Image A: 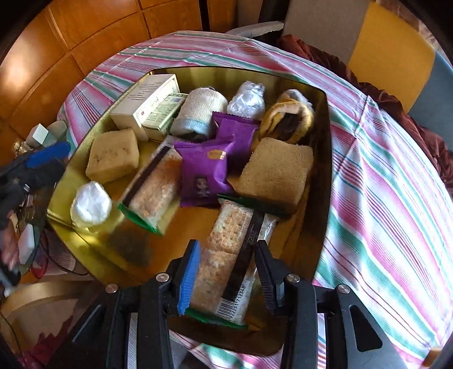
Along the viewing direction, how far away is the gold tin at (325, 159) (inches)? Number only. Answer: 5.2
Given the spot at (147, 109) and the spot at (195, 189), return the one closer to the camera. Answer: spot at (195, 189)
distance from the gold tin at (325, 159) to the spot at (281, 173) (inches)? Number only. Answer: 1.7
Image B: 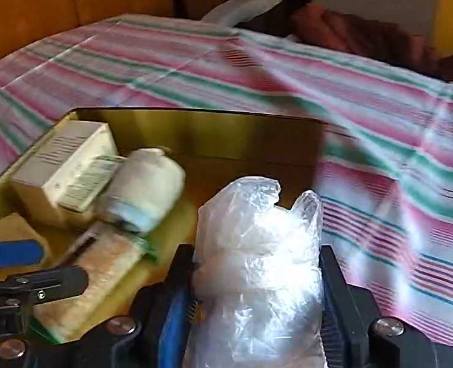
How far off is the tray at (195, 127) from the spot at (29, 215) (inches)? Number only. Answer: 7.3
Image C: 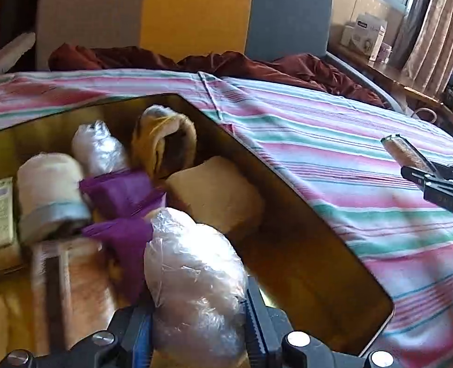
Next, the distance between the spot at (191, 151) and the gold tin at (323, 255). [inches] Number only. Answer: 5.1
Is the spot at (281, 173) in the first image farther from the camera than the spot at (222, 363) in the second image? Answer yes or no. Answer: yes
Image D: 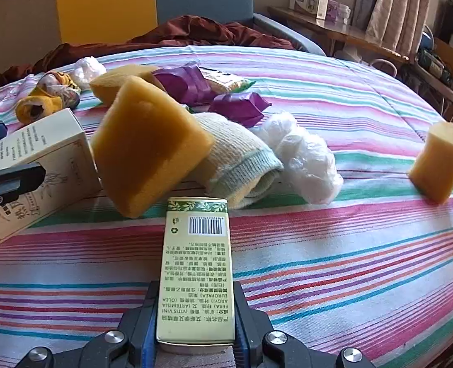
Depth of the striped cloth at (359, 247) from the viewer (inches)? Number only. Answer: 6.2
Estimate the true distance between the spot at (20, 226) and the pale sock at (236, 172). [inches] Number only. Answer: 6.0
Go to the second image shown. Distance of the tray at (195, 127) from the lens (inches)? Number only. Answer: 13.4
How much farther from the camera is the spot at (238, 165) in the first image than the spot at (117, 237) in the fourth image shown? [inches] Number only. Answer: 1.0
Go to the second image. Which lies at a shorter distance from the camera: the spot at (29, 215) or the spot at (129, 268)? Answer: spot at (129, 268)
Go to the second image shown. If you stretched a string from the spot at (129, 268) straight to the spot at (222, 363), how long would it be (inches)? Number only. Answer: 7.4
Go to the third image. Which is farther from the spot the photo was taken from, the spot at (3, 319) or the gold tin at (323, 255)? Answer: gold tin at (323, 255)
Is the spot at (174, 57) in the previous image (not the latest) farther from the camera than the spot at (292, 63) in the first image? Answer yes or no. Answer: yes
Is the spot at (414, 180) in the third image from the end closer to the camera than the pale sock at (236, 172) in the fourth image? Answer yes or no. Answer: no
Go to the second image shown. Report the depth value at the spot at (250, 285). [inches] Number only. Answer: 3.4
